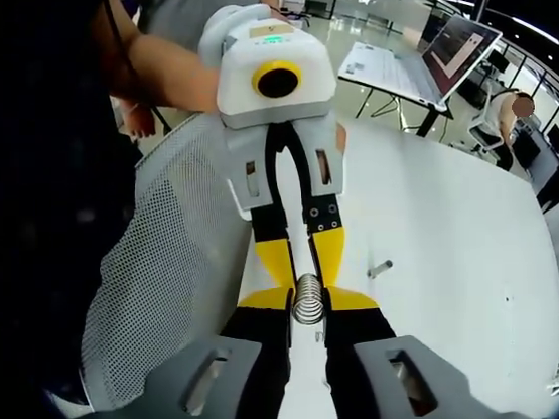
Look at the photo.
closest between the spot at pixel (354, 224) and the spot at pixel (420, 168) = spot at pixel (354, 224)
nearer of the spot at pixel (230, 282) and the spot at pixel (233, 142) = spot at pixel (233, 142)
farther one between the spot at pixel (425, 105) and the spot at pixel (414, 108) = spot at pixel (414, 108)
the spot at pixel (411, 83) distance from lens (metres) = 0.372
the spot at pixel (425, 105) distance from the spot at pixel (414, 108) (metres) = 2.288
